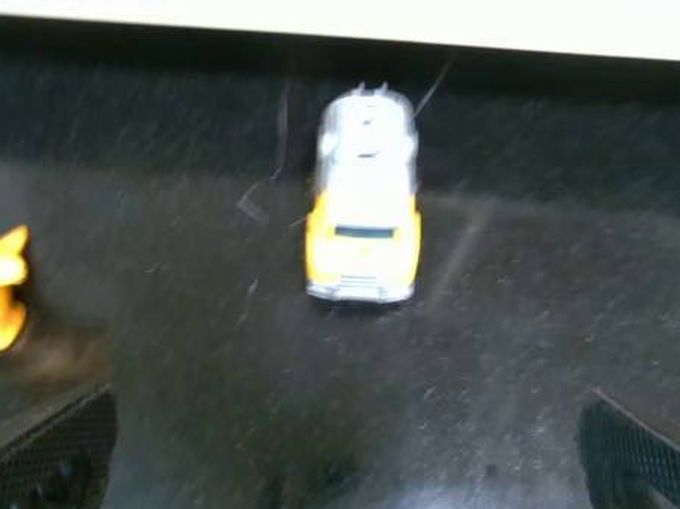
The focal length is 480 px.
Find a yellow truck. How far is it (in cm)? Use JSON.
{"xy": [363, 201], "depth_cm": 23.6}
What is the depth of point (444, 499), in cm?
24.5
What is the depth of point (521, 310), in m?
0.288
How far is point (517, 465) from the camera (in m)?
0.252
